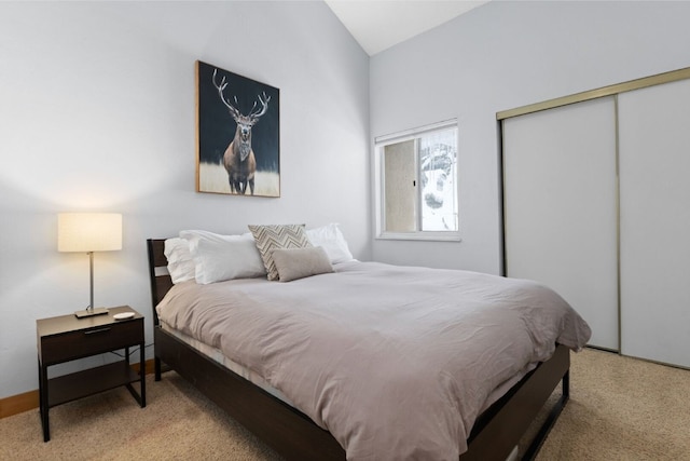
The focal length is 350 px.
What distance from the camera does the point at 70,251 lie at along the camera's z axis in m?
1.91

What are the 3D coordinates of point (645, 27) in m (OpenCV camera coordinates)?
(2.09, -1.41, 2.47)

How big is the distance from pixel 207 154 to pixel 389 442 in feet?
8.13

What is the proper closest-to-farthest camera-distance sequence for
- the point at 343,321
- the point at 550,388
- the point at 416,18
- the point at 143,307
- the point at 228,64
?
the point at 343,321 < the point at 550,388 < the point at 143,307 < the point at 228,64 < the point at 416,18

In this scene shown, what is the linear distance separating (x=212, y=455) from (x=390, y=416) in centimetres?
108

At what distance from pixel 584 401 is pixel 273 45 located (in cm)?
357

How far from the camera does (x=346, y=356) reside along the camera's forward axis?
1.10 m

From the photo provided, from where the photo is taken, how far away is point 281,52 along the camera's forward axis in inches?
131

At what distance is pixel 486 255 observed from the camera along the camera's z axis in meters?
3.30

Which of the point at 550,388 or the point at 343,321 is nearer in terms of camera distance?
the point at 343,321

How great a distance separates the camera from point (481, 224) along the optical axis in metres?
3.34

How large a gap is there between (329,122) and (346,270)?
183 cm

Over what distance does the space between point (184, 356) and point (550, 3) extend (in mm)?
3721

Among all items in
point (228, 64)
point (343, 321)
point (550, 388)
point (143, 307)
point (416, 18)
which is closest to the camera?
point (343, 321)

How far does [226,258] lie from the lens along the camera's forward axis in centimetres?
234

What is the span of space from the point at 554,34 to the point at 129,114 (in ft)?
10.8

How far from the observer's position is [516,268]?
317 cm

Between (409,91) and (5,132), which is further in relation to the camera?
(409,91)

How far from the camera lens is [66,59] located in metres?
2.15

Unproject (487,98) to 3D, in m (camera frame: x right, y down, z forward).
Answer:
(1.32, -1.21, 3.26)

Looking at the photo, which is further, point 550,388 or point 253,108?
point 253,108

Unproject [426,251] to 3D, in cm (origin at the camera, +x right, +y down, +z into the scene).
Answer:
(87, 22, 376)

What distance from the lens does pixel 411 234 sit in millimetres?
3934
